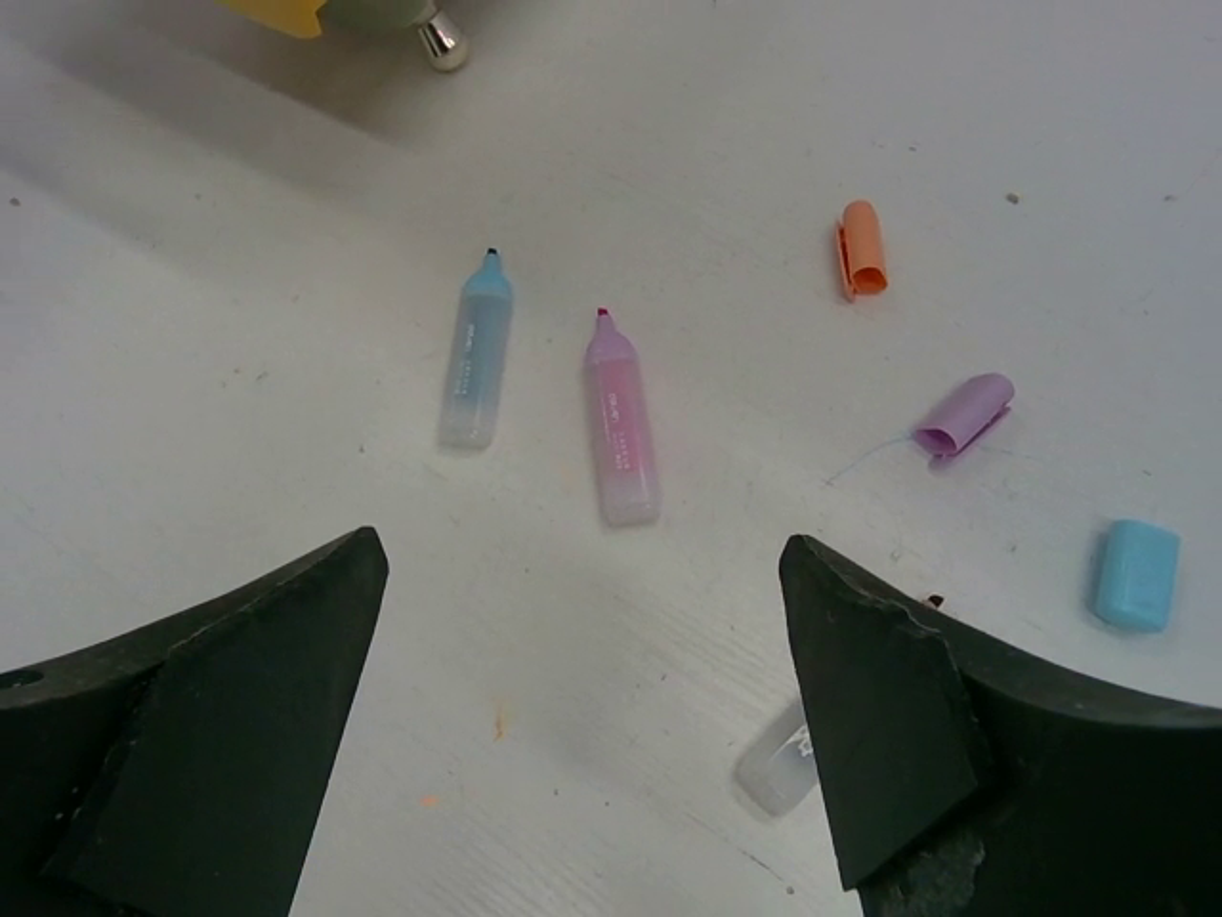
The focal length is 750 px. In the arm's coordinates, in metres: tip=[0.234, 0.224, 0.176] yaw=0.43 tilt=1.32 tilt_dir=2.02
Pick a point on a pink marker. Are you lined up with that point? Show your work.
Pink marker: pixel (631, 491)
Where the gripper would land if it went straight down: (626, 679)
Offset right in the picture ≈ 0.003 m
Offset up in the picture ≈ 0.074 m
Picture right, in the arm's axes = (cos(yaw), sin(yaw)) = (cos(0.43), sin(0.43)) = (0.909, 0.417)
Picture up, in the arm's axes = (-sin(yaw), cos(yaw)) = (-0.417, 0.909)
Move = offset right × picture right + offset up × picture up = 0.003 × (0.909, 0.417) + 0.074 × (-0.417, 0.909) = (-0.028, 0.069) m
Target = tip + move = (0.234, 0.224) + (-0.028, 0.069) = (0.206, 0.293) m
Distance to move = √((-0.028)² + 0.069²) = 0.074 m
Lined up (within 0.02 m)? 0.074 ≥ 0.02, so no
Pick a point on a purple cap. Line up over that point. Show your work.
Purple cap: pixel (978, 402)
Where the gripper would land if it went straight down: (626, 679)
Offset right in the picture ≈ 0.146 m
Offset up in the picture ≈ 0.106 m
Picture right, in the arm's axes = (cos(yaw), sin(yaw)) = (cos(0.43), sin(0.43)) = (0.909, 0.417)
Picture up, in the arm's axes = (-sin(yaw), cos(yaw)) = (-0.417, 0.909)
Move = offset right × picture right + offset up × picture up = 0.146 × (0.909, 0.417) + 0.106 × (-0.417, 0.909) = (0.089, 0.157) m
Target = tip + move = (0.234, 0.224) + (0.089, 0.157) = (0.323, 0.381) m
Distance to move = √(0.089² + 0.157²) = 0.180 m
Lined up already (within 0.02 m)? 0.180 ≥ 0.02, so no
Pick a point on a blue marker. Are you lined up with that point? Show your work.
Blue marker: pixel (485, 310)
Where the gripper would land if it went straight down: (626, 679)
Offset right in the picture ≈ -0.063 m
Offset up in the picture ≈ 0.164 m
Picture right, in the arm's axes = (cos(yaw), sin(yaw)) = (cos(0.43), sin(0.43)) = (0.909, 0.417)
Picture up, in the arm's axes = (-sin(yaw), cos(yaw)) = (-0.417, 0.909)
Move = offset right × picture right + offset up × picture up = -0.063 × (0.909, 0.417) + 0.164 × (-0.417, 0.909) = (-0.126, 0.123) m
Target = tip + move = (0.234, 0.224) + (-0.126, 0.123) = (0.108, 0.347) m
Distance to move = √((-0.126)² + 0.123²) = 0.176 m
Lined up (within 0.02 m)? 0.176 ≥ 0.02, so no
